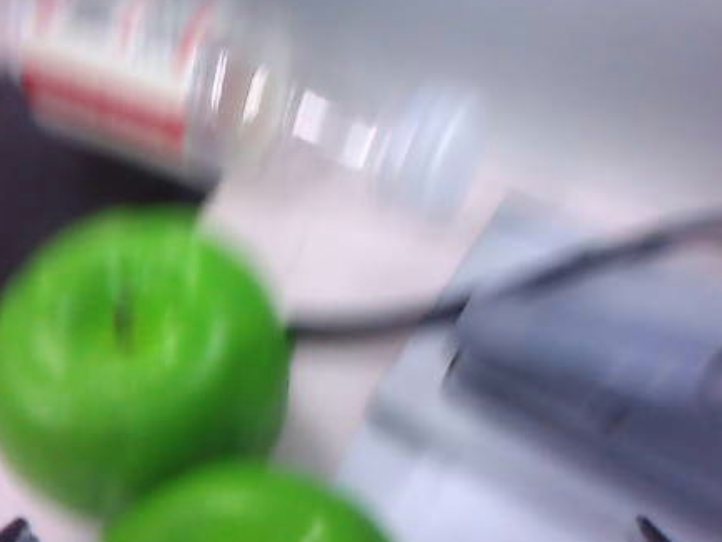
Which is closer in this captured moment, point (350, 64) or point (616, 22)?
point (616, 22)

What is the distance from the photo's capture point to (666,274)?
22.9cm

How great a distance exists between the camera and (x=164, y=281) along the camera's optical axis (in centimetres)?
20.2

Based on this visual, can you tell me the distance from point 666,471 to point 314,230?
6.01 inches

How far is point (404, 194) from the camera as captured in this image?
0.253 metres

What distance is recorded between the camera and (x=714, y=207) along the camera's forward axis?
9.85 inches

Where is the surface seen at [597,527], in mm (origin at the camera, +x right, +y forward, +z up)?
(66, 212, -71)

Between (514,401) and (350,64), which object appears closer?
(514,401)

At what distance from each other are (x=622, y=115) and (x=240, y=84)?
5.18 inches

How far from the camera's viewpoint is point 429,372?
0.245 metres

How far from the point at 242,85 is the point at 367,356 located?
4.11 inches

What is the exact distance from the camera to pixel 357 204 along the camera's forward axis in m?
0.299

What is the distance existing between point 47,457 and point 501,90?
0.604 feet

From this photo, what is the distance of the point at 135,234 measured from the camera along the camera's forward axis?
214mm

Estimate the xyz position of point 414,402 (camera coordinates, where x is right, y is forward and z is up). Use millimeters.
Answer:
(17, 241, -41)

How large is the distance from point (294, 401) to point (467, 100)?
12.6 cm

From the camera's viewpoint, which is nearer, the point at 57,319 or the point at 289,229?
the point at 57,319

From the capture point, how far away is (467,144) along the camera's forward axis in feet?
0.832

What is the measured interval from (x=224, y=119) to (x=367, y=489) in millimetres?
136

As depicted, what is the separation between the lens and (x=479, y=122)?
0.287m

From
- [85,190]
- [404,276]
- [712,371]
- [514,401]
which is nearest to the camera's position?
[712,371]

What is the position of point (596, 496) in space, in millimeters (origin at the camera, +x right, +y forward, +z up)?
(66, 215, -63)

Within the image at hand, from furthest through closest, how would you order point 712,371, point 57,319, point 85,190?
point 85,190, point 57,319, point 712,371
